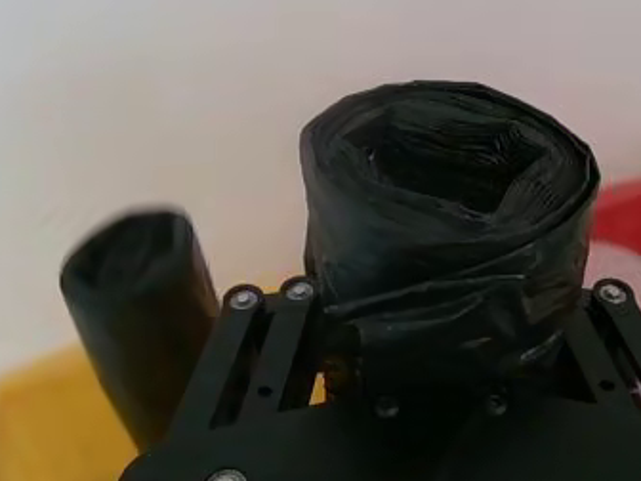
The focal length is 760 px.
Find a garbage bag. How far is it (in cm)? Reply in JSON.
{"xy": [401, 264], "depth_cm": 11.9}
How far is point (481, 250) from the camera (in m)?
0.12
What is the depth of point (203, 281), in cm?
23.7
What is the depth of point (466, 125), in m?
0.14
